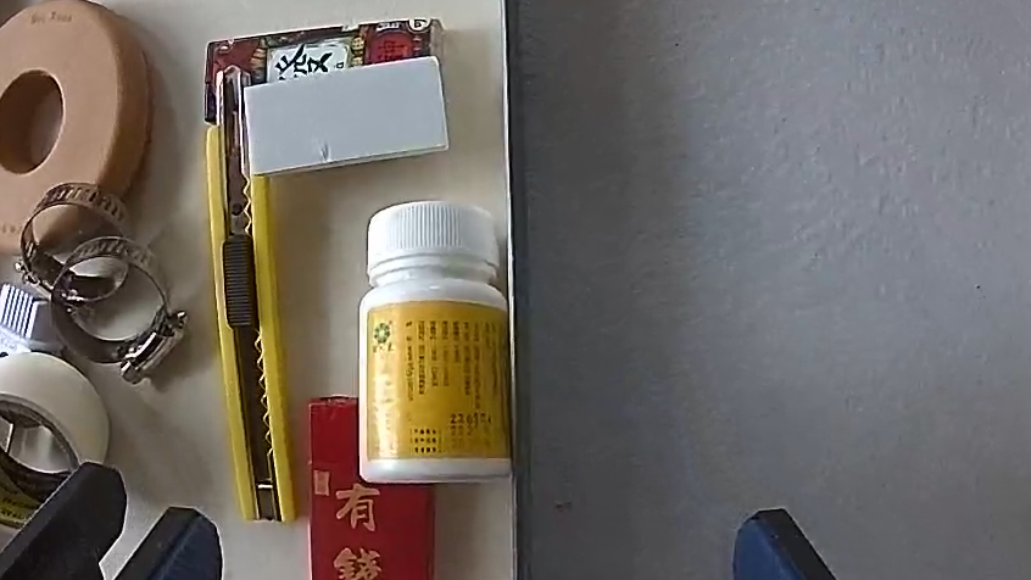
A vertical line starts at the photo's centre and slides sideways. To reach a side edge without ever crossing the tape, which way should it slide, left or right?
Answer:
right
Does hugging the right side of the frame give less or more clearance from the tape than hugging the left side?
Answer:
more
